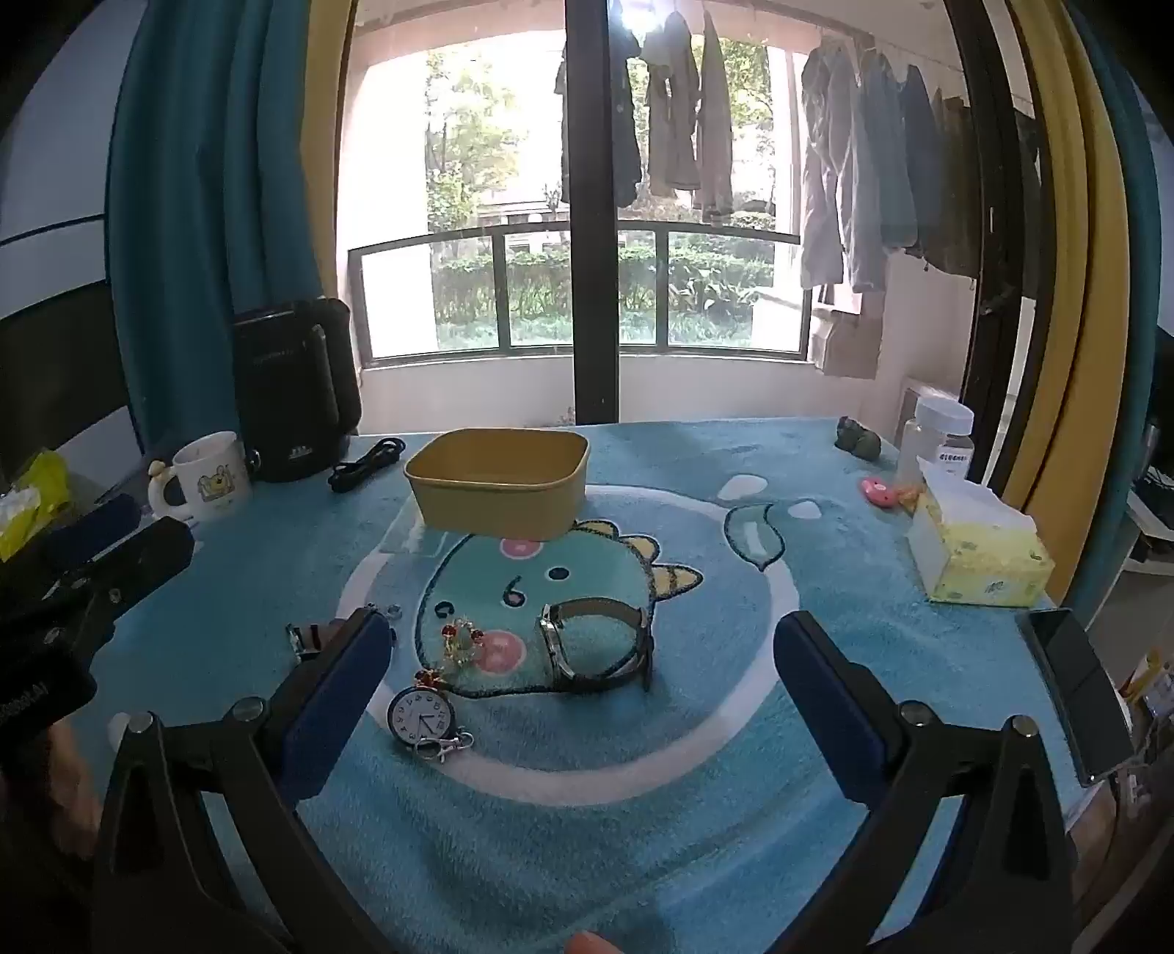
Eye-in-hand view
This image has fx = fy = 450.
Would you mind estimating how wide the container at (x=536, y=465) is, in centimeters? 15.1 centimeters.
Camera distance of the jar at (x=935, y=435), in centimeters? 32.2 centimeters.
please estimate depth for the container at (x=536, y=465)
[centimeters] 45.5 centimeters.
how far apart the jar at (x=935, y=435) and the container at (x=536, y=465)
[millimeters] 397 millimeters.
